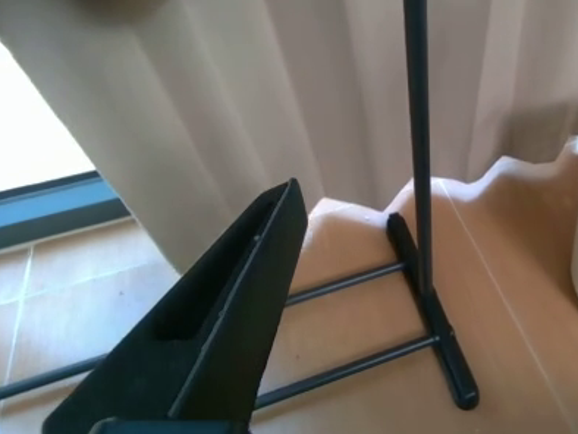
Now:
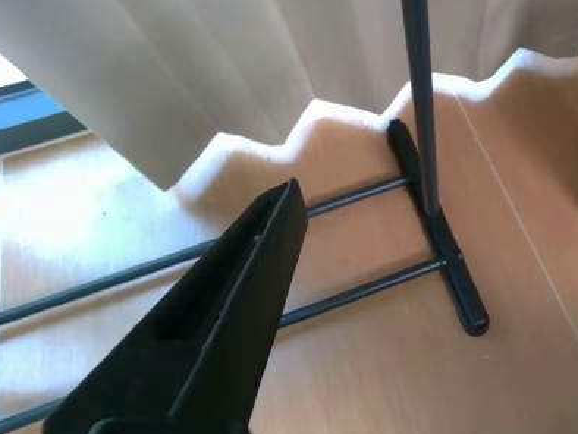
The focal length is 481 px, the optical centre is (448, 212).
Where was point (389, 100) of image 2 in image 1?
[390, 199]
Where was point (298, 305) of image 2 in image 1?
[297, 379]
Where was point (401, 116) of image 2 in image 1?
[399, 210]
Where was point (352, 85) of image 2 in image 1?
[358, 183]
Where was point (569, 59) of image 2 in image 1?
[546, 164]
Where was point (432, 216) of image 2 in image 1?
[426, 295]
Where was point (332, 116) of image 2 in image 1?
[338, 214]
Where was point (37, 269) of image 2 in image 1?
[49, 344]
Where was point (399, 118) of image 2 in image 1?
[398, 211]
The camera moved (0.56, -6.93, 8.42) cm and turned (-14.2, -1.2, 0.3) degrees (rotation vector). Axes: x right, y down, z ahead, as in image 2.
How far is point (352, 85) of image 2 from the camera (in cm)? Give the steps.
Match in image 1: (358, 183)
Lens distortion: small
Without the rotation = (358, 183) rotated by (14.2, 1.2, -0.3) degrees = (364, 60)
Parallax in y = 60 - 85 = -25 px
Pixels from centre = 60 - 212 = -152 px
Depth = (focal length * move down - pixels from centre * move ahead) / parallax = (481 * (-6.93) - (-152) * 8.42) / (-25) = (-3333.33 - (-1279.84)) / (-25) = -2053.49 / (-25) = 82.1 cm
